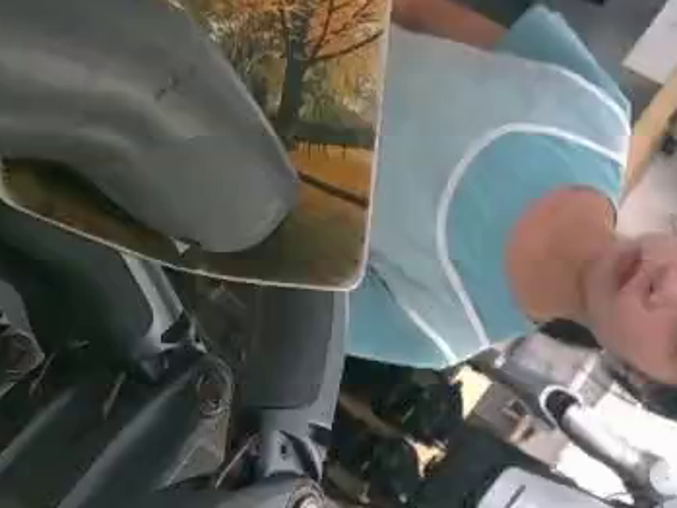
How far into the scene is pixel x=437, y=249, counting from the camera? Approx. 38.8 inches
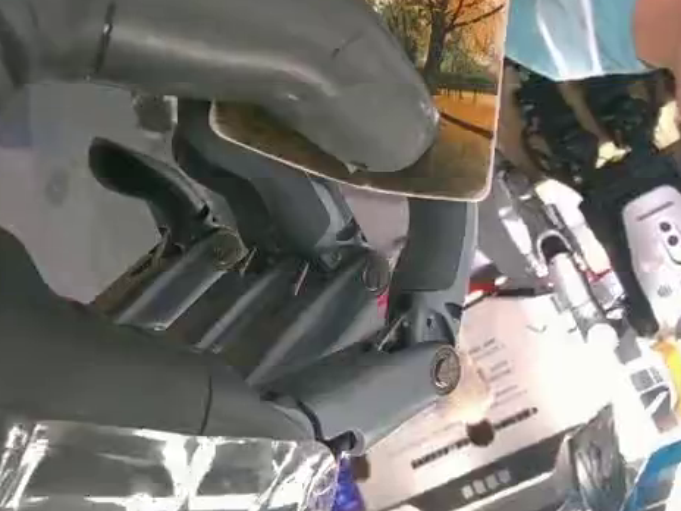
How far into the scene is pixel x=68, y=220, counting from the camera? Approx. 58.8 inches
